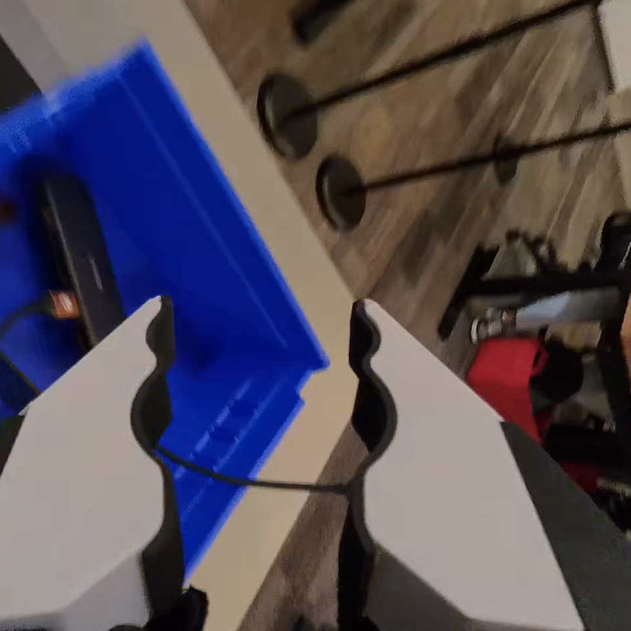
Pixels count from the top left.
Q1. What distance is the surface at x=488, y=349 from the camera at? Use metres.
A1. 2.57 m

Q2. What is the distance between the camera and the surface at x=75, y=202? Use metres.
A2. 0.31 m

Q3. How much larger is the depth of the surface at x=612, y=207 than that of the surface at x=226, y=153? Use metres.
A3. 4.03 m

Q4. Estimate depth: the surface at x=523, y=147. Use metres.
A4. 1.47 m

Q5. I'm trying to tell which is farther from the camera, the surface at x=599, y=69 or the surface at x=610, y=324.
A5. the surface at x=599, y=69

